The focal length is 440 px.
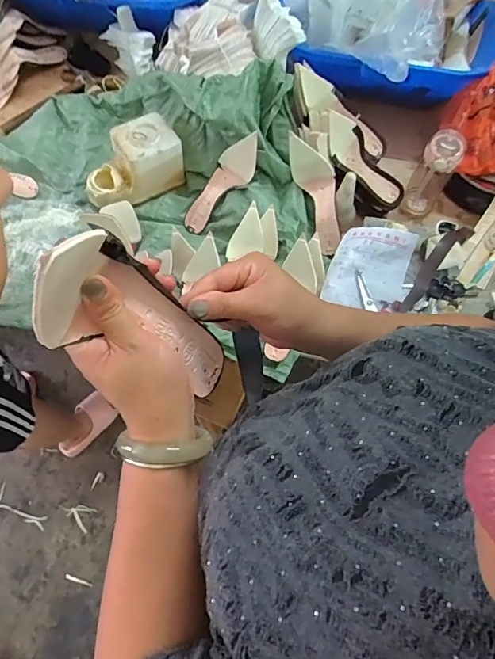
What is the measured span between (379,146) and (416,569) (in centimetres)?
90.1

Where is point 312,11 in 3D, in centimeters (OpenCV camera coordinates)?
(13.7, -66.9, 92.8)

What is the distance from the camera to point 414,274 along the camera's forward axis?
85.6 centimetres

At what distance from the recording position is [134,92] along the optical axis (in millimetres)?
999

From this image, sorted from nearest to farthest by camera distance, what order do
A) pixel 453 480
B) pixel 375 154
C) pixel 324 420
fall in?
pixel 453 480 < pixel 324 420 < pixel 375 154

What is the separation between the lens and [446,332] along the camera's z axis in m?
0.315

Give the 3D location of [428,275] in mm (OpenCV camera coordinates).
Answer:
(339, -102, 826)

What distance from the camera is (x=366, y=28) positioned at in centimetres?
95.3

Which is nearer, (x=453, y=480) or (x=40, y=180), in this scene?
(x=453, y=480)

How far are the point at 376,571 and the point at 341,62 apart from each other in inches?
37.47

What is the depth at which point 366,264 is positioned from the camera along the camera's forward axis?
2.774 feet

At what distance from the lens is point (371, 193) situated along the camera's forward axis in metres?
0.905

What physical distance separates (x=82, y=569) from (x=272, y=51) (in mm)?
1495

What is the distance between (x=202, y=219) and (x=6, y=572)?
124.8 centimetres

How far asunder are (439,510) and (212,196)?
0.805m

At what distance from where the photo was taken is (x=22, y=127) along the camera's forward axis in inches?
41.24

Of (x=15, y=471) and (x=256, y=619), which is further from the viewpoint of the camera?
(x=15, y=471)

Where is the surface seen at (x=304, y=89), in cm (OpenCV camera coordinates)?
(11.5, -48.8, 89.5)

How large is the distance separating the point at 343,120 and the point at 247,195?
0.227 m

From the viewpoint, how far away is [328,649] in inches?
7.27

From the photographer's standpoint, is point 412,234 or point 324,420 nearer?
point 324,420

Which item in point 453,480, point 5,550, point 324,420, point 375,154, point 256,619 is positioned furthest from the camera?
point 5,550

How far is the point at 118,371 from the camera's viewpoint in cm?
28.8
